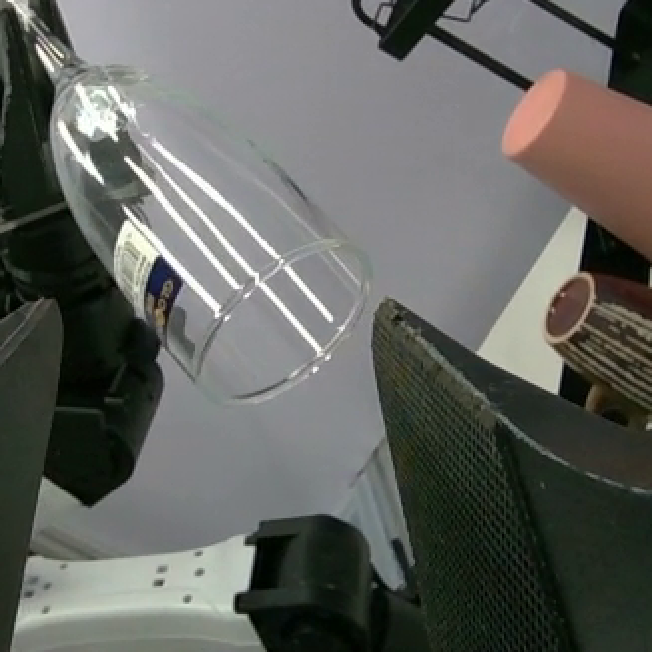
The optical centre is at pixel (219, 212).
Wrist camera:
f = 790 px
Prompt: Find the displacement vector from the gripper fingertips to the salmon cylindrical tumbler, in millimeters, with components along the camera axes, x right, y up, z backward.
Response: 223, 50, -290

